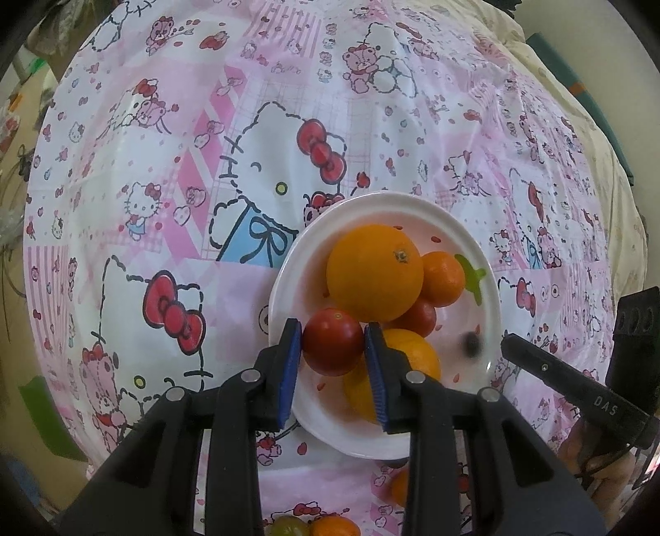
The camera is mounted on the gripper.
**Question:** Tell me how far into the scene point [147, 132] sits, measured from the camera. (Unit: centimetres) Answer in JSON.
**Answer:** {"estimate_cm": 12.4}

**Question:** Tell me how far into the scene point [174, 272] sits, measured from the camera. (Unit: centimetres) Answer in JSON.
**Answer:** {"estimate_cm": 12.7}

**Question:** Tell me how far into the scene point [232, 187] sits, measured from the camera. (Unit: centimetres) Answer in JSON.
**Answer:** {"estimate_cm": 15.3}

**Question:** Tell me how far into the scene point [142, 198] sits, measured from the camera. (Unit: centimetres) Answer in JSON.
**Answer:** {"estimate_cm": 12.0}

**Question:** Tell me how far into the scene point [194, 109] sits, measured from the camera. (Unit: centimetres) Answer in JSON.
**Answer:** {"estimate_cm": 14.4}

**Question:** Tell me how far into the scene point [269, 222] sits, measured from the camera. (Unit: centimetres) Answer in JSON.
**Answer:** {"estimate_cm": 16.0}

